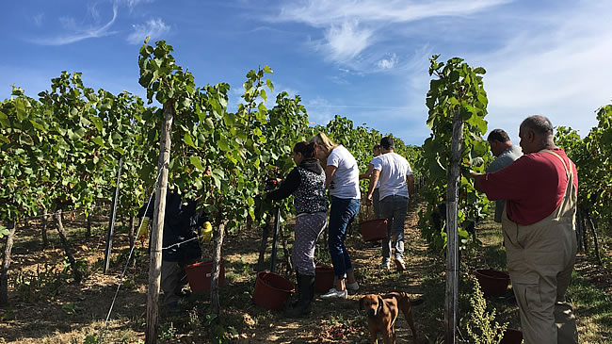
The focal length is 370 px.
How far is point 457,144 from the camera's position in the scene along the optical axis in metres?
3.11

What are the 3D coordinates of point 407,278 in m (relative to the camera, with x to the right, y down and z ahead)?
(1.50, 1.58, 5.51)

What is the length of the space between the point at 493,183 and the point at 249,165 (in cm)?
280

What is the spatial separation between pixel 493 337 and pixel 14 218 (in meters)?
5.90

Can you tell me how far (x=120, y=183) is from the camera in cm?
720

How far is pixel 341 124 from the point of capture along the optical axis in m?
9.45

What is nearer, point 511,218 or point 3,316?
point 511,218

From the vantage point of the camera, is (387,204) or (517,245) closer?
(517,245)

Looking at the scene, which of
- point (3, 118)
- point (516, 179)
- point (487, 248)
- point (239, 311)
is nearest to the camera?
point (516, 179)

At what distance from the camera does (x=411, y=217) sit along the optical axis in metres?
12.6

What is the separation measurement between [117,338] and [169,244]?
112 cm

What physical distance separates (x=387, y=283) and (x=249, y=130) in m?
2.88

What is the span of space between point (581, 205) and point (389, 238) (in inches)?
180

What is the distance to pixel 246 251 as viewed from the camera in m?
7.95

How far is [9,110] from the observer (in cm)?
359

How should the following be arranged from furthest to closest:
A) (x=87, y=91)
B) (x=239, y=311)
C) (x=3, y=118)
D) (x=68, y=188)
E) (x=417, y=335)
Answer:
(x=68, y=188) → (x=87, y=91) → (x=239, y=311) → (x=417, y=335) → (x=3, y=118)

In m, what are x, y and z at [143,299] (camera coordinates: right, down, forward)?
(-2.22, 1.74, 5.08)

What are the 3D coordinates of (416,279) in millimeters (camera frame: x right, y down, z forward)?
(1636, 1587, 5488)

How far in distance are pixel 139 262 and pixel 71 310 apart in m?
2.31

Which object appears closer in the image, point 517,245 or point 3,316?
point 517,245

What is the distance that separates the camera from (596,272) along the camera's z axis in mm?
6285

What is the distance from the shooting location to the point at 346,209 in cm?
447

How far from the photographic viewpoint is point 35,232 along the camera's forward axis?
1055cm
